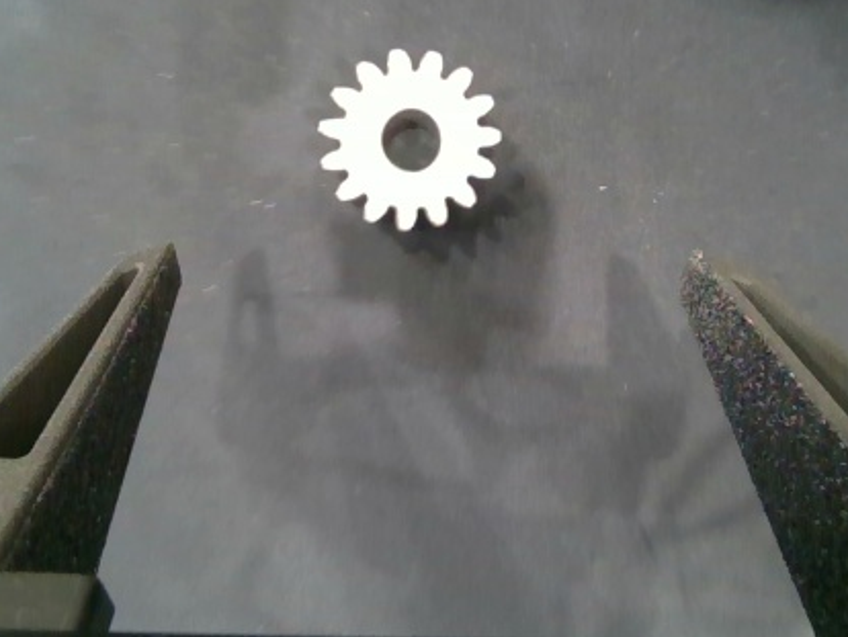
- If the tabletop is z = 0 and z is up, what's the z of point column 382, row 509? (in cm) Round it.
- 0 centimeters
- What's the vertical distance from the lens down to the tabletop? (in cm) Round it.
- 19 centimeters
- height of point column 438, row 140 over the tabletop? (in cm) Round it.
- 2 centimeters
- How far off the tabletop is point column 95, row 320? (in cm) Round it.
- 9 centimeters
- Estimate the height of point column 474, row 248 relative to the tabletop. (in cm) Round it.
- 0 centimeters
